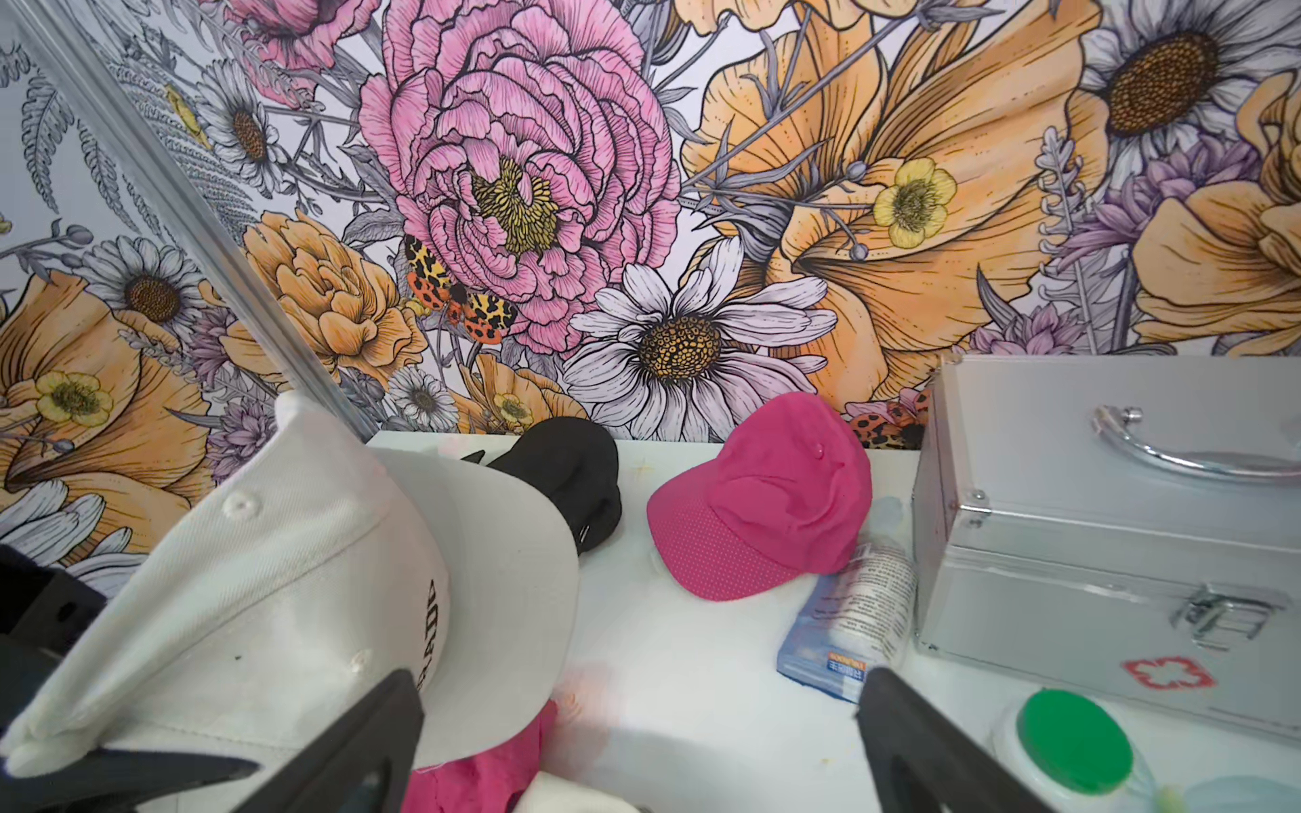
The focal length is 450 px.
With depth measured from the camera, does `depth(the cap at (756,517)) < depth(the green lid)` hold?
no
If two balls were rolled at equal speed straight from the camera, one to the cap at (756,517) and one to the green lid, which object would be hit later, the green lid or the cap at (756,517)?
the cap
Scanning the photo bottom row first and moving up, which gets encountered later, the cap at (756,517) or the green lid?
the cap
Numbering them 1 and 2 from the left in this photo, which gets number 1, the green lid or the cap at (756,517)?
the cap
Someone named the side of the cap at (756,517) that the green lid is on and got it right. Which side did they name, left or right?
right
